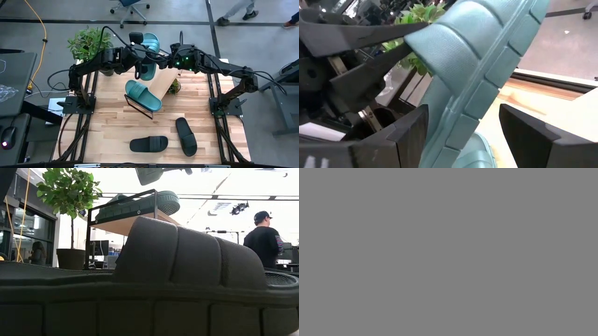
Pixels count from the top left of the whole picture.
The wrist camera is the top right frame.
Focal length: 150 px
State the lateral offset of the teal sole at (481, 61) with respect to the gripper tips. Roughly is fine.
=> Right by 0.01 m
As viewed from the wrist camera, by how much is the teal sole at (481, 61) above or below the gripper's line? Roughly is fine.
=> Up by 0.03 m
